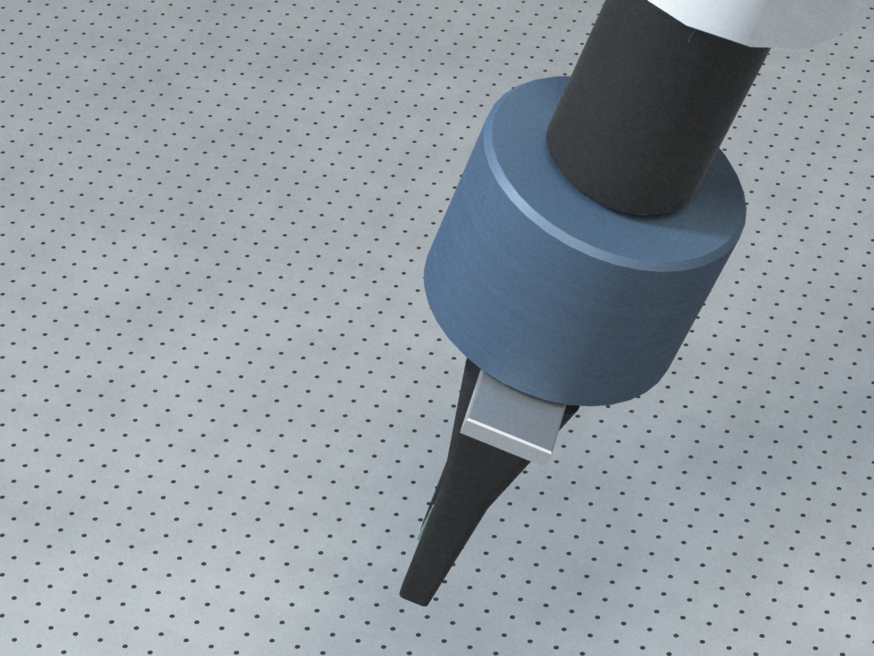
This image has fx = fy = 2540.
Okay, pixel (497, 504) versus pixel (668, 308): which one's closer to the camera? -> pixel (668, 308)
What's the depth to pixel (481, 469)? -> about 69 centimeters
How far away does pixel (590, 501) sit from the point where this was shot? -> about 133 centimeters
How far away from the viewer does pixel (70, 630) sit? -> about 125 centimeters
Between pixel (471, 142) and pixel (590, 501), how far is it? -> about 35 centimeters
